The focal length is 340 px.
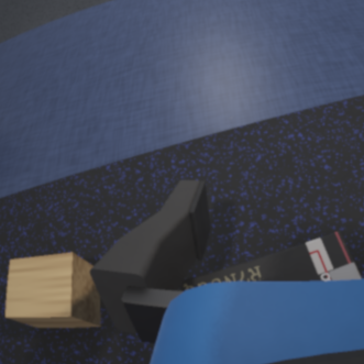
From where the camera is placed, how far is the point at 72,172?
0.233 m

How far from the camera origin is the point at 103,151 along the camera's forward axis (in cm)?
23.5

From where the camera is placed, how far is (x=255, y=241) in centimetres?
16.8

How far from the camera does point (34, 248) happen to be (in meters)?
0.206

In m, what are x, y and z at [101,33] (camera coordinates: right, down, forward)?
(-0.094, -0.154, 0.333)

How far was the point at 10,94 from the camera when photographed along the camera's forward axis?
322mm

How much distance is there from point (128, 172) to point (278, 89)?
0.117 metres

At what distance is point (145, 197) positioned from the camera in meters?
0.202

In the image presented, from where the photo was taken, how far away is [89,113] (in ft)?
0.860

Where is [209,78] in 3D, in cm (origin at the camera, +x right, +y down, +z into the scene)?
(1.9, -7.8, 24.6)

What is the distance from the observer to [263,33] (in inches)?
10.28

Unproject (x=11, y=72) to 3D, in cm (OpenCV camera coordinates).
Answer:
(-20.8, -11.9, 35.0)

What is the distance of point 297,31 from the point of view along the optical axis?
0.252 metres
